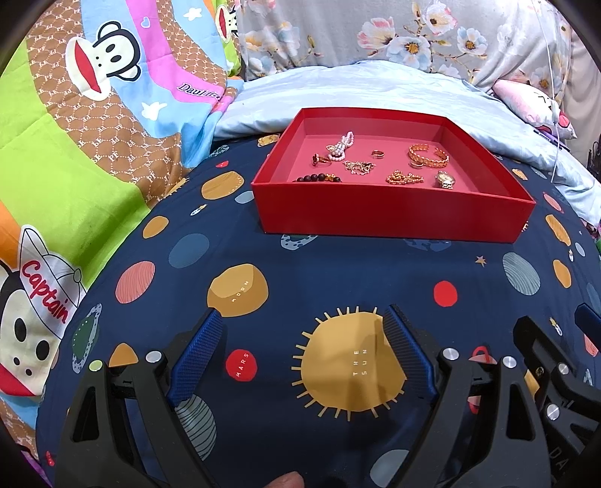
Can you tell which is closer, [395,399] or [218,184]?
[395,399]

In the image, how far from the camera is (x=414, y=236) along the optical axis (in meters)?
0.168

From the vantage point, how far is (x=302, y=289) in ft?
0.501

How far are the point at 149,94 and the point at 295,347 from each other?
1.738ft

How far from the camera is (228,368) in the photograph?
0.117m

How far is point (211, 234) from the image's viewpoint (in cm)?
20.2

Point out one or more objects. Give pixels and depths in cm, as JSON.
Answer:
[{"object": "red box", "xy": [391, 218], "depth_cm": 15.9}, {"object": "bedsheet", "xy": [259, 235], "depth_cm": 19.3}]

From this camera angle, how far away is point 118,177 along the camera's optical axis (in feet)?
0.740

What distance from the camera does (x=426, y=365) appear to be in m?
0.064

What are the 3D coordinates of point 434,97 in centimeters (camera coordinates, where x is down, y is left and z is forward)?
(-42.6, -38.7, 48.4)

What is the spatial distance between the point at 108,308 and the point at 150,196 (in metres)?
0.173

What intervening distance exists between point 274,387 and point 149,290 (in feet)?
0.431

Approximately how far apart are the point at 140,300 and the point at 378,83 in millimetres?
820

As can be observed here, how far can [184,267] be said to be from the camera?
17.7cm

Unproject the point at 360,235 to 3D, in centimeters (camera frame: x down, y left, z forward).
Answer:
(-0.7, -4.7, 17.8)

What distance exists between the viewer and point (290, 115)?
0.342m

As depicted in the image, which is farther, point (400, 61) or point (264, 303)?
point (400, 61)

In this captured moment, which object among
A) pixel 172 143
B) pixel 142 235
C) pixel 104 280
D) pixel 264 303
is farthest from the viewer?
pixel 172 143
